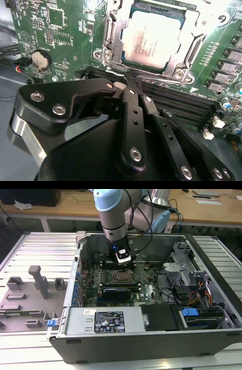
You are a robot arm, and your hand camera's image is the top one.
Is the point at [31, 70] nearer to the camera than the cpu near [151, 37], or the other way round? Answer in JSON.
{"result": "cpu near [151, 37]"}

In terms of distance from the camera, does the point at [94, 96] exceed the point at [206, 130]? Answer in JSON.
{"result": false}

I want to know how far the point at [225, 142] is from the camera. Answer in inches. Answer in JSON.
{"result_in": 7}

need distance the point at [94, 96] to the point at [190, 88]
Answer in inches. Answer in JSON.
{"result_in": 4}

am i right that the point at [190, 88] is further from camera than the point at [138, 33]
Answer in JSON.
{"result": true}

